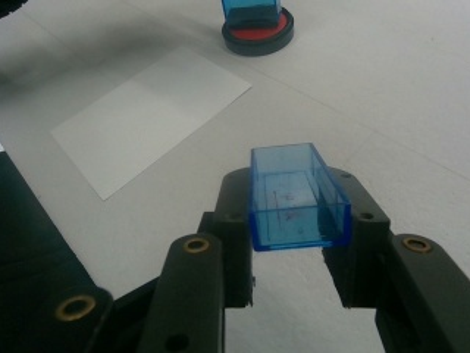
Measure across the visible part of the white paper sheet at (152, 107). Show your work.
Real size ≈ 14.4 cm
Opposite edges: (78, 166), (210, 63)
Size in the image = sqrt((210 - 78)^2 + (166 - 63)^2) = 167 px
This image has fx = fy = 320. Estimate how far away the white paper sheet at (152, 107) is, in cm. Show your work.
Depth = focal length * real size / size in the image = 320 * 14.4 / 167 = 27.6 cm
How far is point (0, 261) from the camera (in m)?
0.210
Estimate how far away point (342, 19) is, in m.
0.308
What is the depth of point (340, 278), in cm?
8.3
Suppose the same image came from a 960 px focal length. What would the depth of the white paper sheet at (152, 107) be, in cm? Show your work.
Depth = focal length * real size / size in the image = 960 * 14.4 / 167 = 82.8 cm
